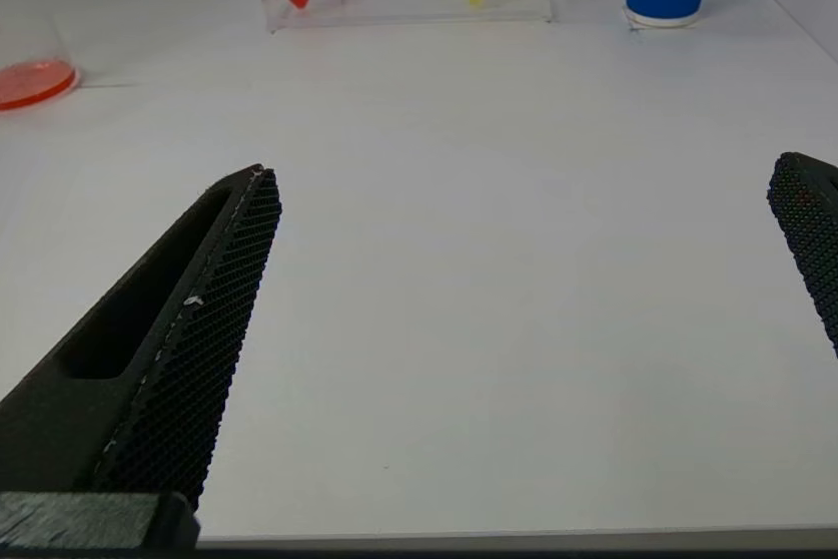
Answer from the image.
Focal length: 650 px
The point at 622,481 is 0.0 centimetres above the table.
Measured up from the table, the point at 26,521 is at 15.7 centimetres.
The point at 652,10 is 1.5 centimetres above the table.
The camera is 21.6 centimetres above the table.
